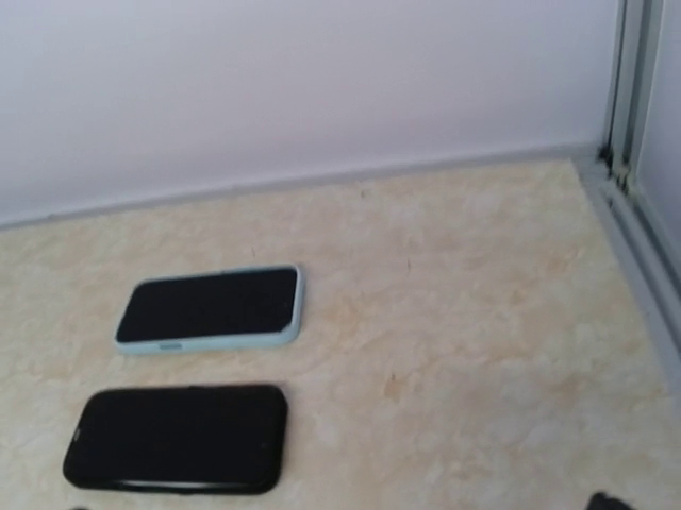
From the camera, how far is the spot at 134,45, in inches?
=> 19 in
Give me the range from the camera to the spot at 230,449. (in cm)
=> 32 cm
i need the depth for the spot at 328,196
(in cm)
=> 52 cm
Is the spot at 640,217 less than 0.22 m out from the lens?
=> No
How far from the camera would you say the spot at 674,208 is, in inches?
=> 17 in
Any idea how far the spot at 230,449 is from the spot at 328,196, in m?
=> 0.27 m
